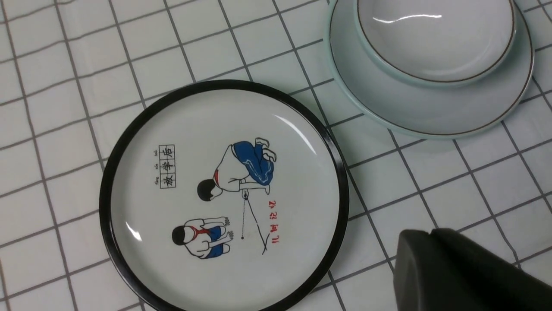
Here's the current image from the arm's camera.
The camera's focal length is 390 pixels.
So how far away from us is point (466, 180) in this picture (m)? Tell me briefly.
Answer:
In this image, the depth of point (466, 180) is roughly 0.33 meters.
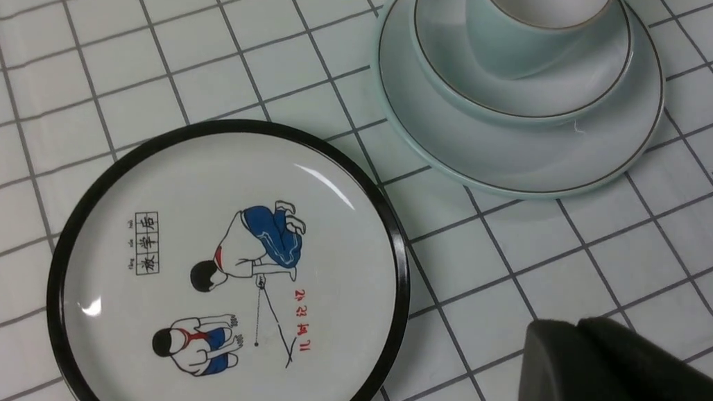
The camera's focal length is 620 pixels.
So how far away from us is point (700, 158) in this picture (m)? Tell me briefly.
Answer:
In this image, the depth of point (700, 158) is roughly 0.40 meters.
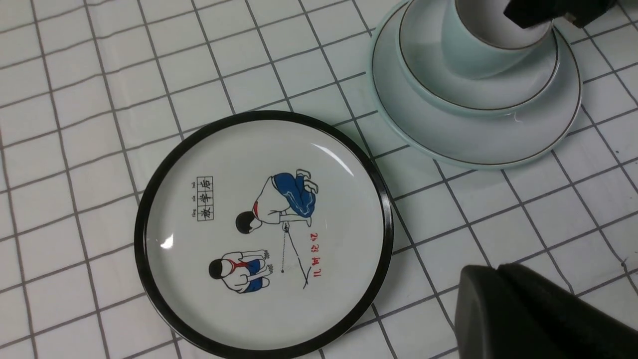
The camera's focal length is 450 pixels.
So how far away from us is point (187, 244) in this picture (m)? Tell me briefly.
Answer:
In this image, the depth of point (187, 244) is roughly 0.34 meters.
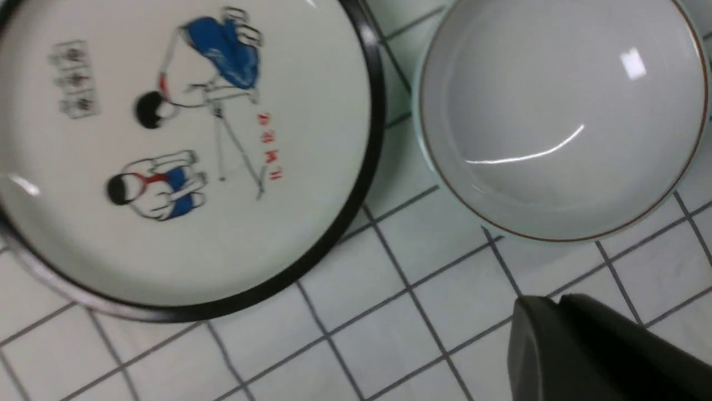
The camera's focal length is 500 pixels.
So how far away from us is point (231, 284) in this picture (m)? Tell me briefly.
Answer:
In this image, the depth of point (231, 284) is roughly 0.24 meters.
